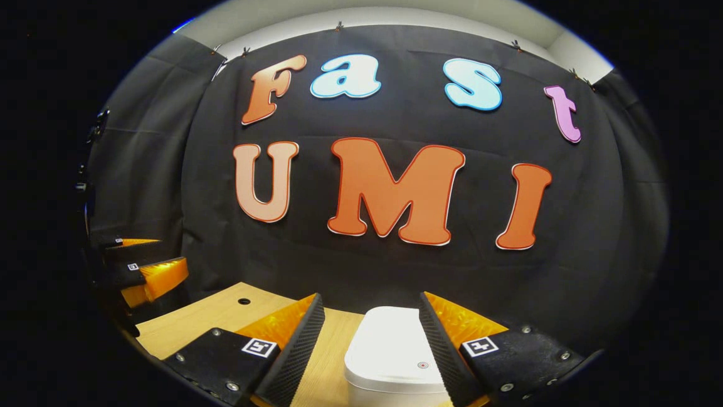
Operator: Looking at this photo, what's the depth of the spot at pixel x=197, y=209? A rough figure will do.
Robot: 60 cm
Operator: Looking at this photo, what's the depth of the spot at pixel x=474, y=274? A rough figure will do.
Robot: 54 cm
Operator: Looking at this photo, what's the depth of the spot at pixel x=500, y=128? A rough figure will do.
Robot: 45 cm
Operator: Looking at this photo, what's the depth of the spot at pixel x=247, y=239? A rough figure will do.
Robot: 70 cm
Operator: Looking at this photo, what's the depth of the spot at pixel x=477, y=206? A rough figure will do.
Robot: 51 cm
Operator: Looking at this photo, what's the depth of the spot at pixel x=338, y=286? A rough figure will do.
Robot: 65 cm
